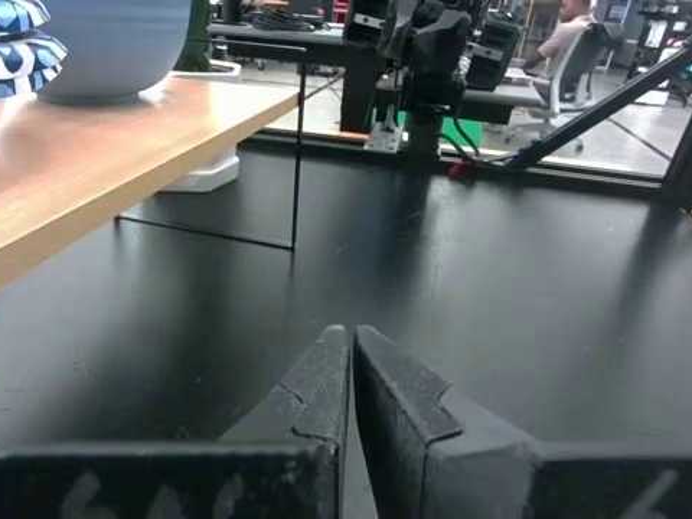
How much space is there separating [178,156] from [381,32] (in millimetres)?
398

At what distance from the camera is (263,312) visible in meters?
0.368

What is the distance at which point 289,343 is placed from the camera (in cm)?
33.9

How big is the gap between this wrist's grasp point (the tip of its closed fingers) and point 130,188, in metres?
0.128

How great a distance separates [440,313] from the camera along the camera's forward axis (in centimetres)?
39.2

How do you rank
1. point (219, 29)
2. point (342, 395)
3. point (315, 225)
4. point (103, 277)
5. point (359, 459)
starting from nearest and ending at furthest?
point (342, 395) → point (359, 459) → point (103, 277) → point (315, 225) → point (219, 29)

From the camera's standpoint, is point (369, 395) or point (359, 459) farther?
point (359, 459)

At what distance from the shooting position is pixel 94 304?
13.85 inches

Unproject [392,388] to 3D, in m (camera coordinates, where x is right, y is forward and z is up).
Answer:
(0.007, 0.074, -0.020)

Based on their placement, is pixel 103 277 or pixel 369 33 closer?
pixel 103 277

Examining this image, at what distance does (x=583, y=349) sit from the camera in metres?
0.373

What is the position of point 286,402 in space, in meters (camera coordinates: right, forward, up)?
(-0.009, 0.067, -0.021)

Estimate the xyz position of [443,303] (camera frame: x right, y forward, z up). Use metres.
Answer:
(0.082, 0.406, -0.038)

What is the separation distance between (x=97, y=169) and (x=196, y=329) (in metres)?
0.174

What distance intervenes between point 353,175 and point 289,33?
591mm

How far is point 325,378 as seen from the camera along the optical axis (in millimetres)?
76

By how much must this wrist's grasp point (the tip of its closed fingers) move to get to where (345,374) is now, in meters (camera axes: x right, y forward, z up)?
(-0.001, -0.031, 0.001)

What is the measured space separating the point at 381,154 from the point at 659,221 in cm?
37.8

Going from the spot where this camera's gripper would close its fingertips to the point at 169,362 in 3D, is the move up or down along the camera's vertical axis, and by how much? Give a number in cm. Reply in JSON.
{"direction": "down", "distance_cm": 5.0}

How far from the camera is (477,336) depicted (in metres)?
0.372

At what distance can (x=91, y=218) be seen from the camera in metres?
0.167

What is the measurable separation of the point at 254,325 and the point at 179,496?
0.326 meters

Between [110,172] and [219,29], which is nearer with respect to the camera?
[110,172]

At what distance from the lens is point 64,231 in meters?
0.155

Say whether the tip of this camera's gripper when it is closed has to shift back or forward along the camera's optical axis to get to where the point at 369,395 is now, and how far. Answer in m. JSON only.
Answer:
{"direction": "back", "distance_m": 0.025}

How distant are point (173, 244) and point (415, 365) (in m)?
0.408

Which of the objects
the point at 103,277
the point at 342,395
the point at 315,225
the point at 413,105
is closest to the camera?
the point at 342,395
